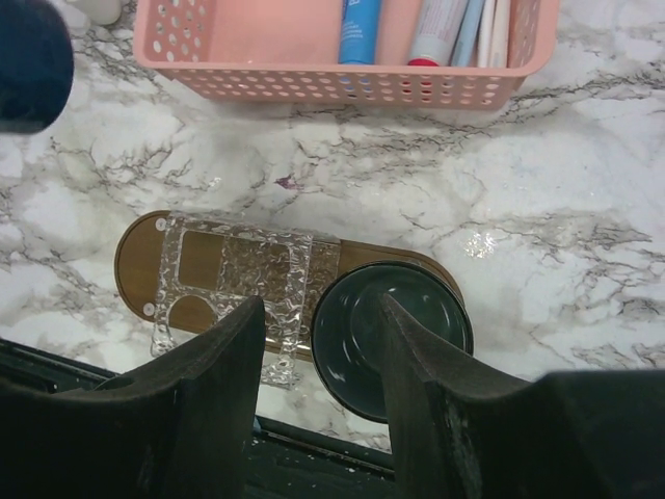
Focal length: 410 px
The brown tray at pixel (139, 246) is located twenty-eight centimetres from the end effector's fingertips.
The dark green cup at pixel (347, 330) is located fourteen centimetres from the end effector's fingertips.
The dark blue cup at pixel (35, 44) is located twenty centimetres from the end effector's fingertips.
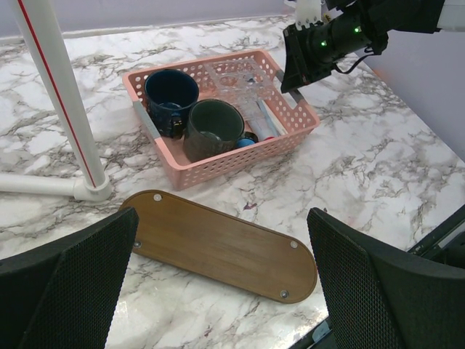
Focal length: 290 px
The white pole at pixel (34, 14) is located nineteen centimetres from the end effector's fingertips.
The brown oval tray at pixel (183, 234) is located twenty-eight centimetres from the end effector's fingertips.
